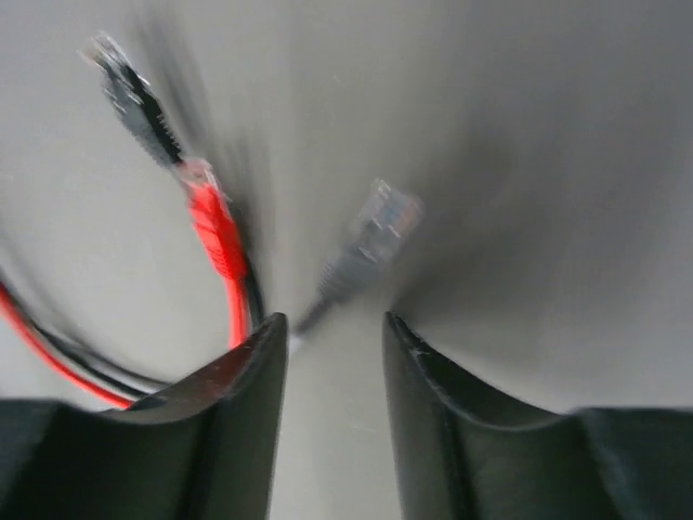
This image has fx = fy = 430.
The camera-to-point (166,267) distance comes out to 0.205m.
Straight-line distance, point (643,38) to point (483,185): 0.044m.
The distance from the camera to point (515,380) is 0.136m.
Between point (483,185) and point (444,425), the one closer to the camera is point (444,425).
